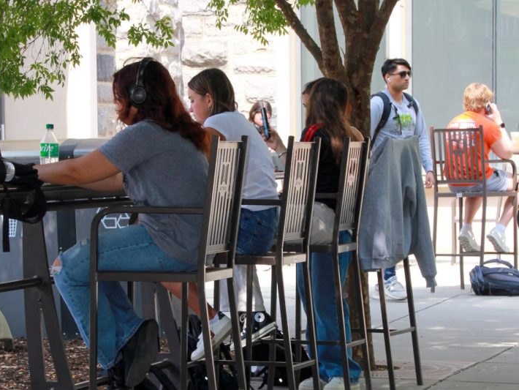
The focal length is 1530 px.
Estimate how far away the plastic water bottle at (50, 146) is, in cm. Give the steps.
Edge pixels: (49, 123), (49, 163)
Real size: about 21.9 cm
Size in pixels = 163 - 123 = 40 px
Distance from the camera = focal length * real size / size in pixels = 1530 * 21.9 / 40 = 837.7 cm
